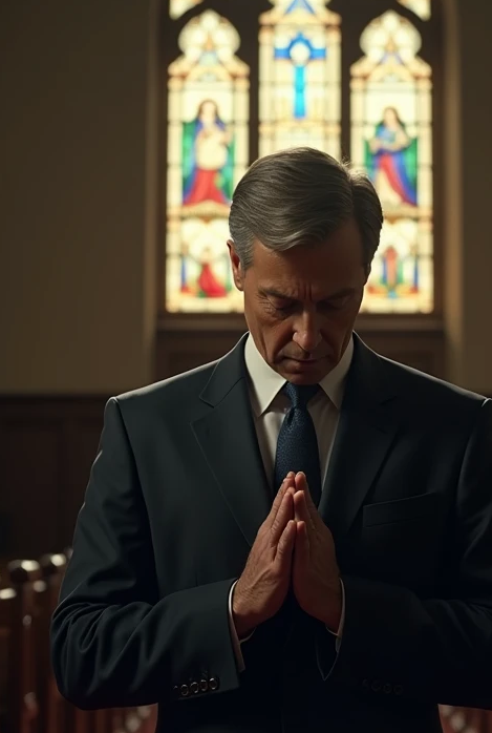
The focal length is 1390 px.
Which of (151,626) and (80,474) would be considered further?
(80,474)

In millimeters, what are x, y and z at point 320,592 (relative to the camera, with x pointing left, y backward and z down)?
(-85, -1565, 257)

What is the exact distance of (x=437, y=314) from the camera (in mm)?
12184

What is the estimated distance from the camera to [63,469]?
1169 cm

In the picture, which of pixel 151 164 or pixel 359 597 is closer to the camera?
pixel 359 597

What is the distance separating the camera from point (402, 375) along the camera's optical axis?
1806 mm

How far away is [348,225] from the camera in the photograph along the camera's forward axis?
168 centimetres

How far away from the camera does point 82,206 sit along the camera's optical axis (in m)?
11.9

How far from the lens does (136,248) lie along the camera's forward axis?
38.9 ft

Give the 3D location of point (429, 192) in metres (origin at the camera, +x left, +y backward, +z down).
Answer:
(-1.64, -12.43, -1.55)

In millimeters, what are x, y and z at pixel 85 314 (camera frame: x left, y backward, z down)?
(1359, -11830, -438)

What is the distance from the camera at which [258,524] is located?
1.67 meters

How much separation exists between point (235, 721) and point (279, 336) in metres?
0.46

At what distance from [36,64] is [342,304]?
35.4ft

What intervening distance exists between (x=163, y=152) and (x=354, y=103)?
1759 millimetres

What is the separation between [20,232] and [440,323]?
370cm

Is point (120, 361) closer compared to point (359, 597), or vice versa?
point (359, 597)

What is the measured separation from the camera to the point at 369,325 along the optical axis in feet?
39.3

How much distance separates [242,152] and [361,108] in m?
1.13

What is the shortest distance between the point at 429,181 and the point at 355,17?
1.60 metres

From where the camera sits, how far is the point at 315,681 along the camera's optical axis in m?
1.62
